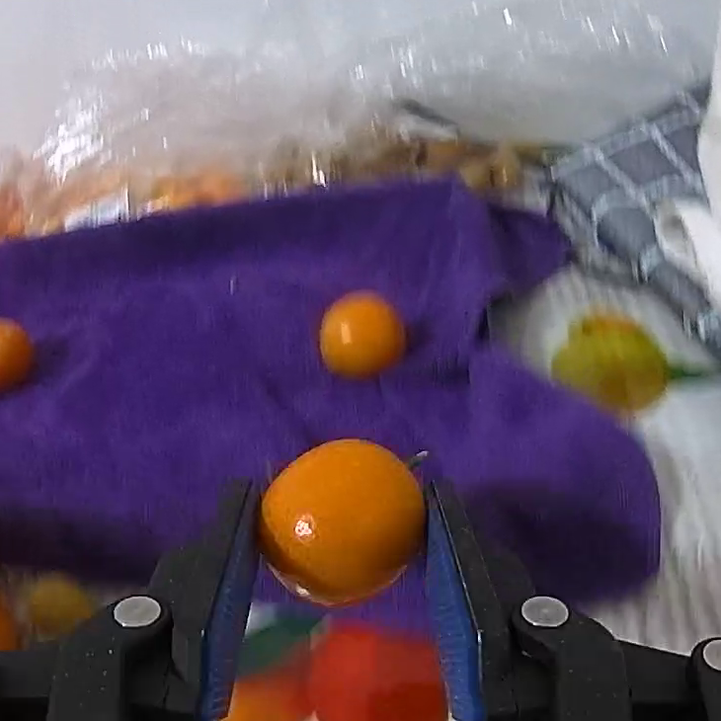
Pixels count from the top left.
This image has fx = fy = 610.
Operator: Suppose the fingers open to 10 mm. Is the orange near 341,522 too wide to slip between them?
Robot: Yes
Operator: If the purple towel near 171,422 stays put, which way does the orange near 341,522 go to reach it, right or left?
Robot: Left
